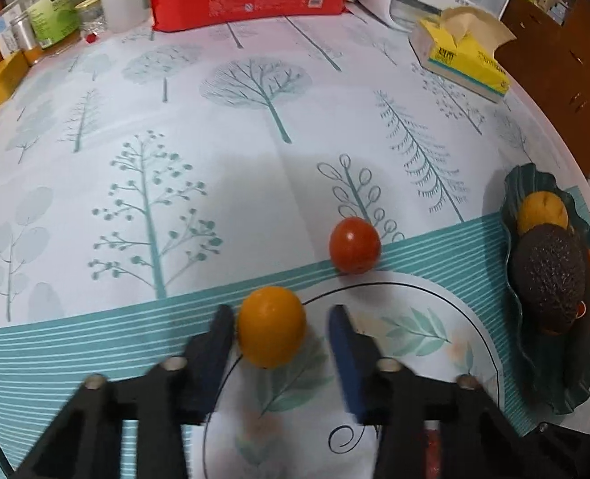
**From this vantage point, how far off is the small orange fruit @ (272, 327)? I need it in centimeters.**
The estimated depth of the small orange fruit @ (272, 327) from the camera is 10.6cm.

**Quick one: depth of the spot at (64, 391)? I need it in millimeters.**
In this image, the depth of the spot at (64, 391) is roughly 95mm.

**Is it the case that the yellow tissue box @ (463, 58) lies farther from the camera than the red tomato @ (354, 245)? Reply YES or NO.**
YES

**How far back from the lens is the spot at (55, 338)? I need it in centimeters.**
The camera is separated from the spot at (55, 338) by 10.6cm.

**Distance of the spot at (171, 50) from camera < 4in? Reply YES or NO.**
NO

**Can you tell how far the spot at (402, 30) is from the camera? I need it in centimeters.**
The spot at (402, 30) lies at roughly 32.3cm from the camera.

